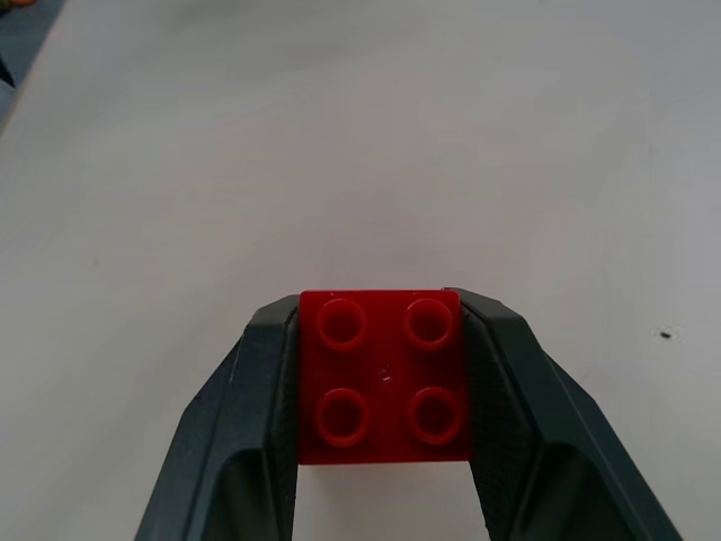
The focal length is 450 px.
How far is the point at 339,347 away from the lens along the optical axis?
0.08 m

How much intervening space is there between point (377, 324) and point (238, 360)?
0.087 ft

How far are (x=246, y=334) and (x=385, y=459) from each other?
3.3 centimetres

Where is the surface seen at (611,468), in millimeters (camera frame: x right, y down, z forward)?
(33, 26, 56)

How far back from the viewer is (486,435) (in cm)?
7.0

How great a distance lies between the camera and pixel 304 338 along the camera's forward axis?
0.08m

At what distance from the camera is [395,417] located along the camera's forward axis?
3.07 inches

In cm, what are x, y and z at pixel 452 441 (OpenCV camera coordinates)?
(1.7, 3.1, 7.7)

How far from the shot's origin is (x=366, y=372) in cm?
7.9

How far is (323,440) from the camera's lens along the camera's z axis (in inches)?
3.02

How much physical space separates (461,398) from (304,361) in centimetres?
2.9

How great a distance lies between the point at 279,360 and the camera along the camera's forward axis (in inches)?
2.66

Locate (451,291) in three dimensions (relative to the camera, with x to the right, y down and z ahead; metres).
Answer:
(0.018, 0.005, 0.084)

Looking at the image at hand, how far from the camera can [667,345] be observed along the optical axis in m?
0.12

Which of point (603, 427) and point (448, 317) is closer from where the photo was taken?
point (603, 427)

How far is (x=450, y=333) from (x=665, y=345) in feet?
0.26

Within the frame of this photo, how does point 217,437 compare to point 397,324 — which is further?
point 397,324

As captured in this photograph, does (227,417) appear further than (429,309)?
No

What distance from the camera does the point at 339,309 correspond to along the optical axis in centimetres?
8.1

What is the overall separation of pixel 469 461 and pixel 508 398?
23 millimetres
